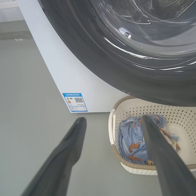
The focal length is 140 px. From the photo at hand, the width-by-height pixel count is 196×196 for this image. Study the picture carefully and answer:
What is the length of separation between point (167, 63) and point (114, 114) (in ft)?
0.646

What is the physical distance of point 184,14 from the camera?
0.290 m

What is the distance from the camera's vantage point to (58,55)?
0.372m

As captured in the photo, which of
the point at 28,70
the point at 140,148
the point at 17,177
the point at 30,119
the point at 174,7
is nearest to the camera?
the point at 174,7

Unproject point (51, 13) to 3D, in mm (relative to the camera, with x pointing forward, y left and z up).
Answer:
(276, 89, 162)

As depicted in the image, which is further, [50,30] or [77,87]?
[77,87]

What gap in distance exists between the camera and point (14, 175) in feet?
1.489

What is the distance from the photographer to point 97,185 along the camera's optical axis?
15.70 inches

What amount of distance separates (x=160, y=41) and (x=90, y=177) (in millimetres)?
420

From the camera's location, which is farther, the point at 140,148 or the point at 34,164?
the point at 34,164

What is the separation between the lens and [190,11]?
28.3 cm

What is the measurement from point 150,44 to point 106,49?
113 mm

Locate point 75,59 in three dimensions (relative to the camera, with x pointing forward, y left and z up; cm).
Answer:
(37.4, 5.8, 10.0)

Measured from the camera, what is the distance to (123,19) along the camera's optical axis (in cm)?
31.1

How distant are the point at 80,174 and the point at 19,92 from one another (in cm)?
50.1

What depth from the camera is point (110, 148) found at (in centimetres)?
46.1

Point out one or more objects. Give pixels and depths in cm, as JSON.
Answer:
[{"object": "cream basket", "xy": [191, 129], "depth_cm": 42.1}, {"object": "blue label", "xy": [75, 102], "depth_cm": 50.8}, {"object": "washing machine", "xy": [64, 70], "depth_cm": 40.7}]

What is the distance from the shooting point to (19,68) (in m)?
0.852
